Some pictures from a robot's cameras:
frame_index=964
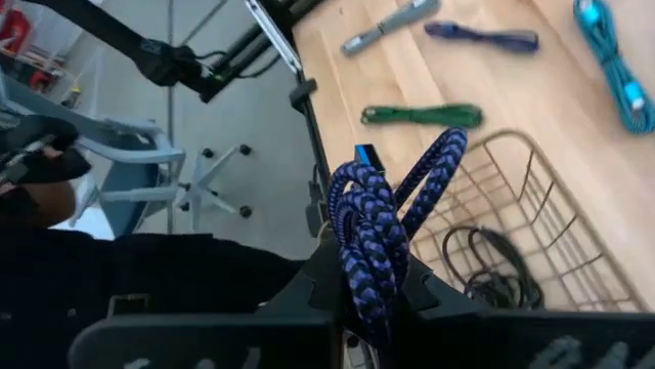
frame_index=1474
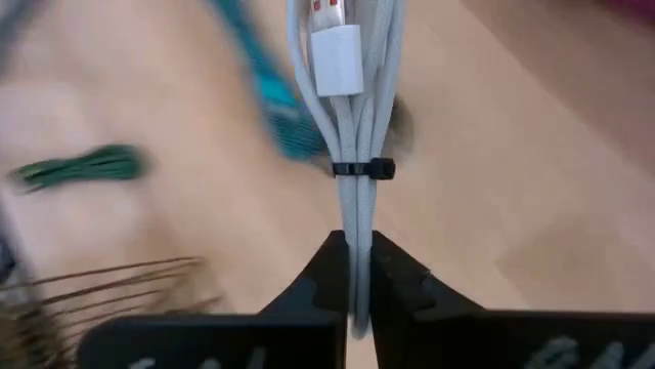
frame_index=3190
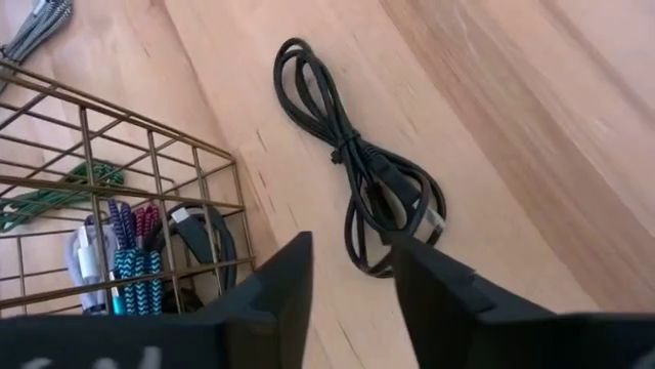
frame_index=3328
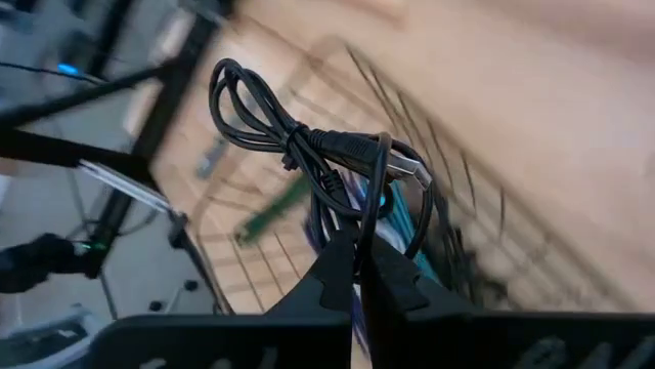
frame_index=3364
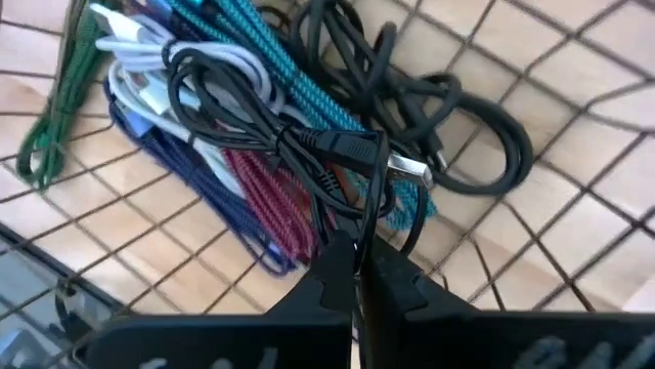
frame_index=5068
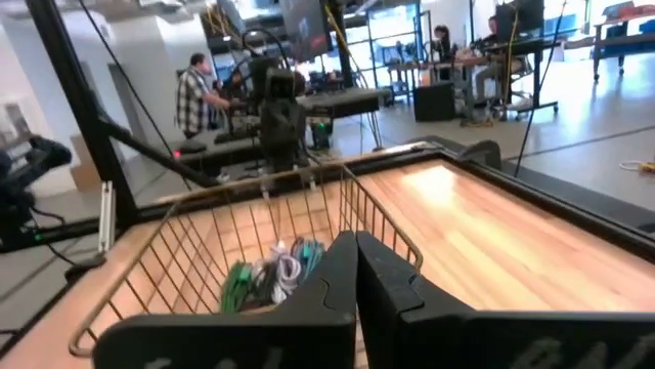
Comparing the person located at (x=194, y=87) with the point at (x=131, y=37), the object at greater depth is the point at (x=131, y=37).
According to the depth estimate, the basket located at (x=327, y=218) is 59.3 cm from the camera.
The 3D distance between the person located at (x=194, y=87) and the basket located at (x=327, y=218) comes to 308.7 cm.
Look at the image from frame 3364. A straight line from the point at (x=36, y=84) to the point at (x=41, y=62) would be 2.0 cm long.
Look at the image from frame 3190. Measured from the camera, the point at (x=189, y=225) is 18.5 cm away.
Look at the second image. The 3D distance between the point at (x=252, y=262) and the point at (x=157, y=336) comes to 19.6 cm.
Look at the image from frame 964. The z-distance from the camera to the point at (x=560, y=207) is 33.7 cm.
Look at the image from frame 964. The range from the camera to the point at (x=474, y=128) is 40.8 cm.
